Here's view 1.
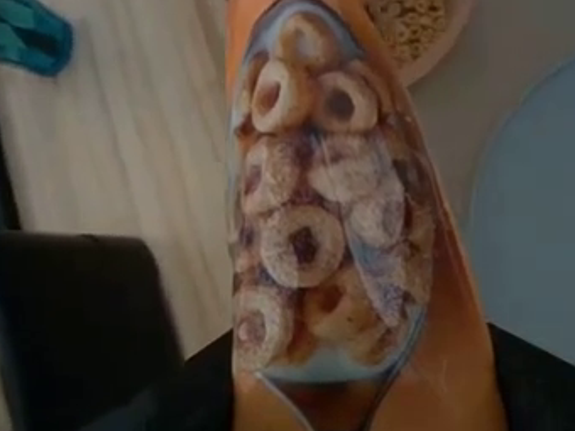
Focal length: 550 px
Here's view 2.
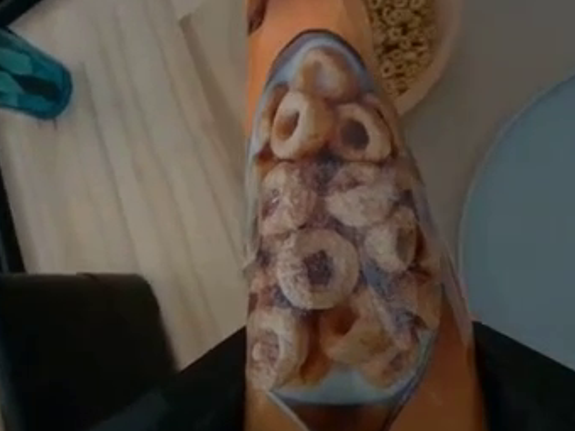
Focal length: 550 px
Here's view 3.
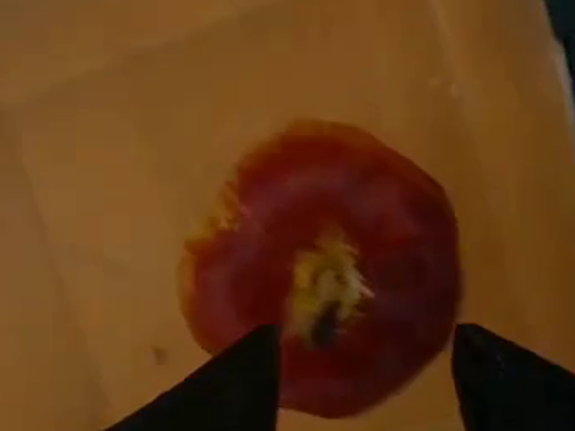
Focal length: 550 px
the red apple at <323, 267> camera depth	5.0 inches.
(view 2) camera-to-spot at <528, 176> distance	14.4 inches.
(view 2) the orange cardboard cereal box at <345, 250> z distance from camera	3.2 inches.
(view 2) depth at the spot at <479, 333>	3.7 inches.
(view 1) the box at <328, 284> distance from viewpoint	3.1 inches.
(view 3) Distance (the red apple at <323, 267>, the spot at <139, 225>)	4.2 inches.
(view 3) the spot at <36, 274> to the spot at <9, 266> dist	0.4 inches.
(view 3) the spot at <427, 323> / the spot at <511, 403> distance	2.1 inches.
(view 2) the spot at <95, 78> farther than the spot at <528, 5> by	6.4 inches.
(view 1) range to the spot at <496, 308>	14.1 inches.
